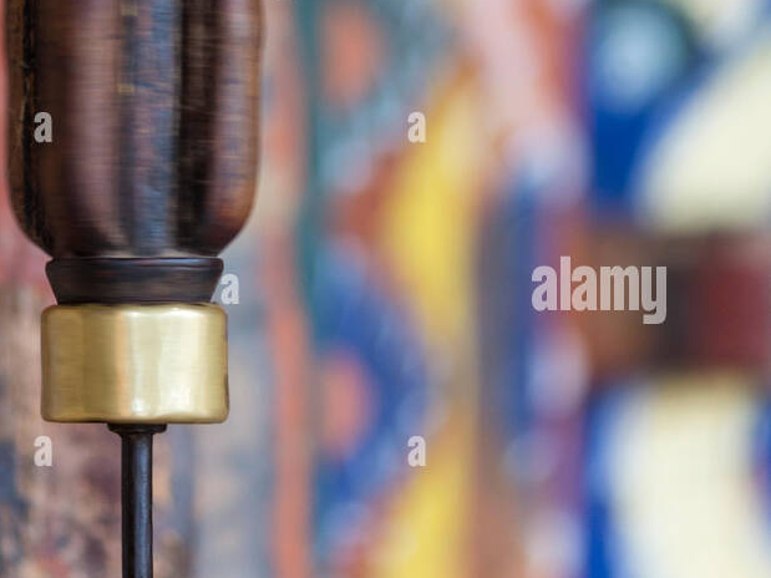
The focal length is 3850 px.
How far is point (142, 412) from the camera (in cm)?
89.8
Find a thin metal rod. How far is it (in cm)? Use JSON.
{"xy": [136, 508], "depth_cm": 92.2}
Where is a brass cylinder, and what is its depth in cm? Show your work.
Location: (135, 363)
Edge pixels: (41, 363), (226, 361)
Apparent span = √((226 - 41)² + (363 - 361)²) = 185 px
Actual span ≈ 4.3 cm
Depth = focal length × actual span / apparent span = 3850 × 4.3 / 185 = 89.5 cm
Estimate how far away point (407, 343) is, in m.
1.127
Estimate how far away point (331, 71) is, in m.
1.127
